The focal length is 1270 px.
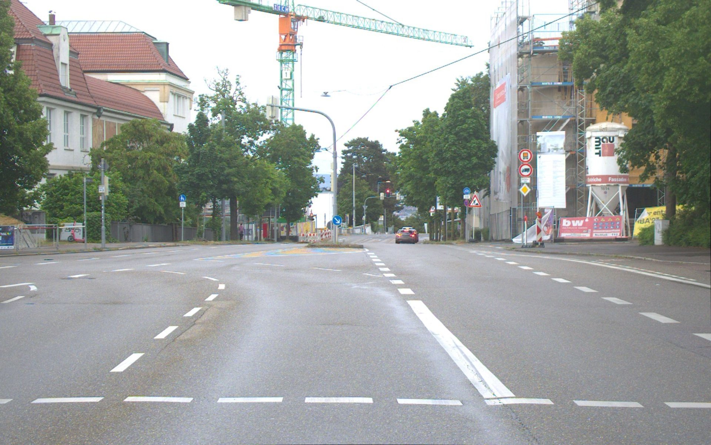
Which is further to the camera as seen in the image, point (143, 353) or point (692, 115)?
point (692, 115)

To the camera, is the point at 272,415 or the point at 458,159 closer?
the point at 272,415

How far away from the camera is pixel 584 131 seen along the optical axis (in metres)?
76.1

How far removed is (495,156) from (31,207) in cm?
2783

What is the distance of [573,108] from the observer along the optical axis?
76495 mm

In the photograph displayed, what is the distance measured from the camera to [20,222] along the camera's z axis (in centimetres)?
5395

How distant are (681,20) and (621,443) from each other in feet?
116

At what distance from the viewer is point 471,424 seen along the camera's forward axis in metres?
9.04

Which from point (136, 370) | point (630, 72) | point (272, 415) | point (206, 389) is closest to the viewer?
point (272, 415)

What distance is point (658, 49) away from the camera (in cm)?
3988

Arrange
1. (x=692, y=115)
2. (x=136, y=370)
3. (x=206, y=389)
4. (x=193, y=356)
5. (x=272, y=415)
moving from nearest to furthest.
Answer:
(x=272, y=415) → (x=206, y=389) → (x=136, y=370) → (x=193, y=356) → (x=692, y=115)

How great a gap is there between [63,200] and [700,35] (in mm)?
39481

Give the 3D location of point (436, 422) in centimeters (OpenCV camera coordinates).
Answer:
(59, 145, 904)

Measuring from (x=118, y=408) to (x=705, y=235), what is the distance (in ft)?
131

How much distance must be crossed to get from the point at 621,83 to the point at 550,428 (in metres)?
39.3

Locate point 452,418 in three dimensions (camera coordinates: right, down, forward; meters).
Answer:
(0.72, 1.43, 9.14)

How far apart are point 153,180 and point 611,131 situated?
93.9 feet

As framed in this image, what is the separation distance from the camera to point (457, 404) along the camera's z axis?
980cm

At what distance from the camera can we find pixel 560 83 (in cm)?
7551

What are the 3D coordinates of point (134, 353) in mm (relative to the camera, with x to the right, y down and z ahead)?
(-2273, 1401, 13222)

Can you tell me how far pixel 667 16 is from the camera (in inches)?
1570

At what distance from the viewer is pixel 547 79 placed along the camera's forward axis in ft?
255

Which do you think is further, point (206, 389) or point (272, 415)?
point (206, 389)
